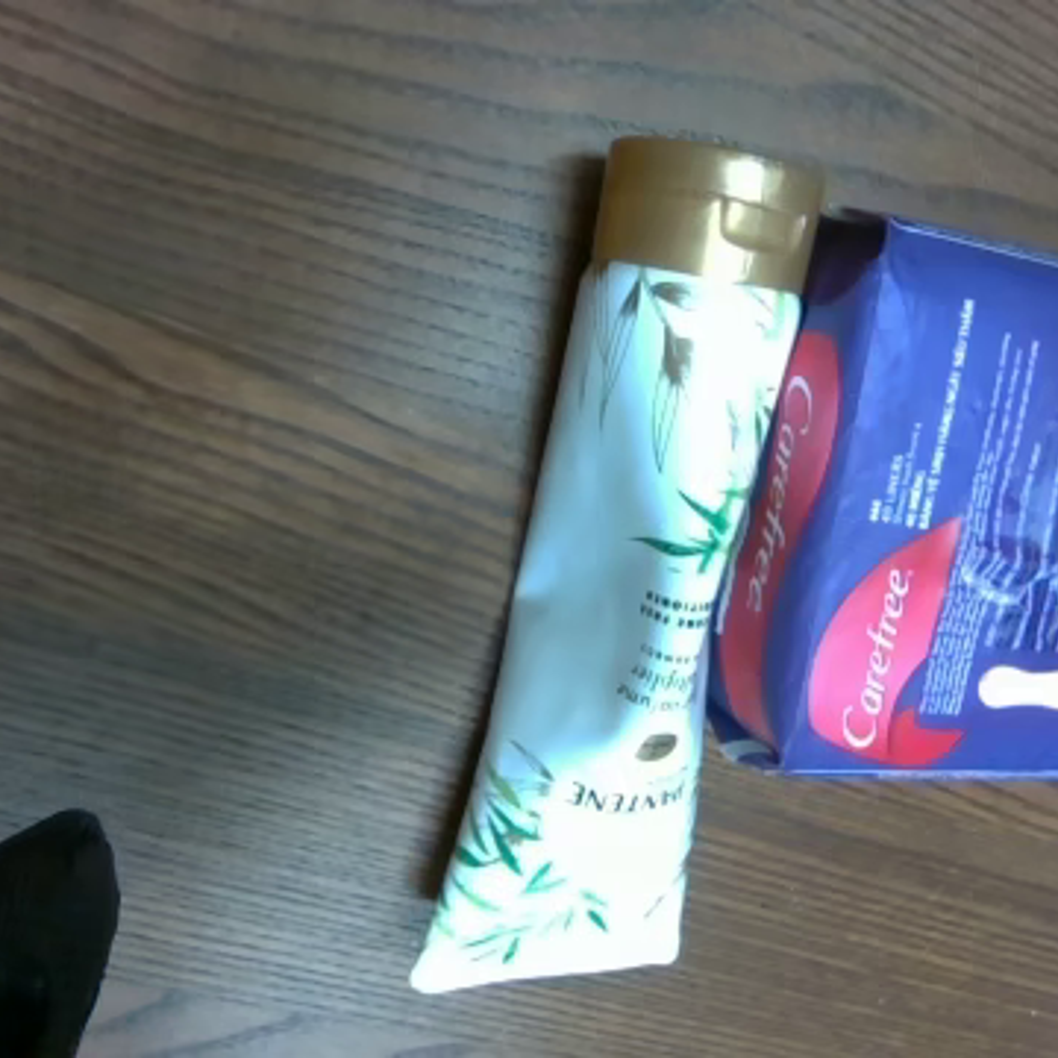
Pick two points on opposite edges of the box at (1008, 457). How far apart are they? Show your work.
Actual size ~ 11.7 cm
Endpoints: (941, 774), (1052, 257)
Apparent size = sqrt((1052 - 941)**2 + (774 - 257)**2) = 529 px
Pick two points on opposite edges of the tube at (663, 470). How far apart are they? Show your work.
Actual size ~ 20.0 cm
Endpoints: (542, 974), (740, 154)
Apparent size = sqrt((740 - 542)**2 + (974 - 154)**2) = 844 px
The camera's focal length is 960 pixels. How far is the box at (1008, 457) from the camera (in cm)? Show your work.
Depth = focal length * actual size / apparent size = 960 * 11.7 / 529 = 21.2 cm
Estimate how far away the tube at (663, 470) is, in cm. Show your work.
Depth = focal length * actual size / apparent size = 960 * 20.0 / 844 = 22.7 cm
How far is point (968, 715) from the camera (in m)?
0.217
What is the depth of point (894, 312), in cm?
19.3
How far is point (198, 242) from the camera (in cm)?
21.1
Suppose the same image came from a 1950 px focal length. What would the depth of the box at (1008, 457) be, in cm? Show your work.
Depth = focal length * actual size / apparent size = 1950 * 11.7 / 529 = 43.1 cm
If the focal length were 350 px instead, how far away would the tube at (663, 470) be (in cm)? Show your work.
Depth = focal length * actual size / apparent size = 350 * 20.0 / 844 = 8.3 cm
